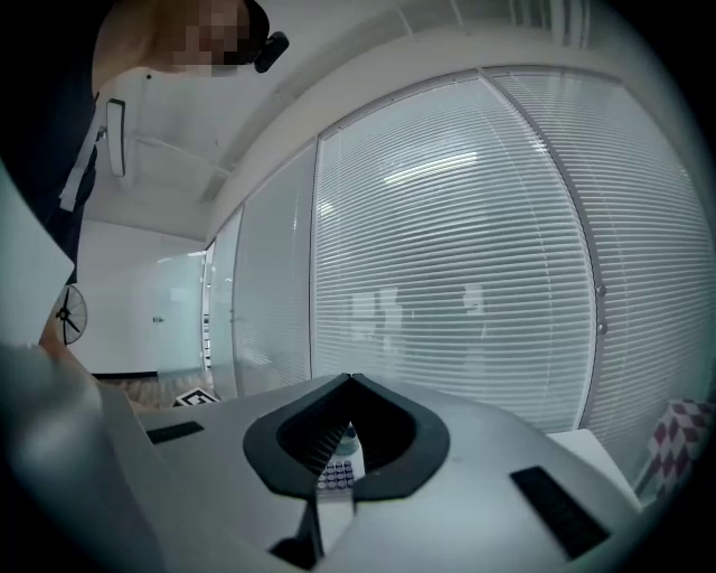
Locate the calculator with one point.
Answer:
[332, 476]

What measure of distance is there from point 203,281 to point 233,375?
1.785 metres

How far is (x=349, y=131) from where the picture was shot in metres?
0.717

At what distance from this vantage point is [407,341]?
0.520 m

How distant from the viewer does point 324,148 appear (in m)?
0.805

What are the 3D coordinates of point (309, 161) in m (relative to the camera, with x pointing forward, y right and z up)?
(0.861, -0.302, 0.761)

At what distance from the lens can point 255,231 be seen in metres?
1.131

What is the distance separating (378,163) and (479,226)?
47.5 cm

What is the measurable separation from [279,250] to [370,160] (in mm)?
685

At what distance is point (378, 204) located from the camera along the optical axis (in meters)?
0.606

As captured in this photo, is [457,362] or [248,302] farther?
[248,302]

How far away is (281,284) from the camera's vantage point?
88.7 cm

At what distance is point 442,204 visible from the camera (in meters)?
0.483

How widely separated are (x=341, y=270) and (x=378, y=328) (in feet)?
0.894

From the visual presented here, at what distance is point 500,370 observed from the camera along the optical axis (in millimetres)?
368

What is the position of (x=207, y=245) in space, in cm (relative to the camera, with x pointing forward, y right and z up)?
(212.6, -242.9, 67.0)

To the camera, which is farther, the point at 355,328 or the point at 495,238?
the point at 355,328

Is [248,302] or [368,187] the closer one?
[368,187]
